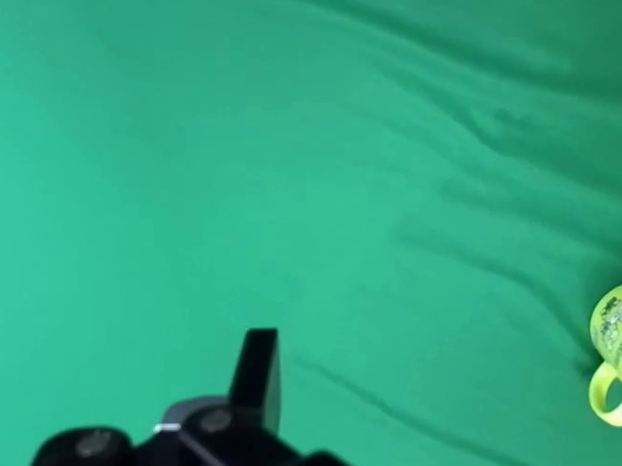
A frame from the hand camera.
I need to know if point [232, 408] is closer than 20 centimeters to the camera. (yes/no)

Yes

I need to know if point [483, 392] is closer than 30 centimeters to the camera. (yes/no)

No

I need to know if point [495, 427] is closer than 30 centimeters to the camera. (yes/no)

No

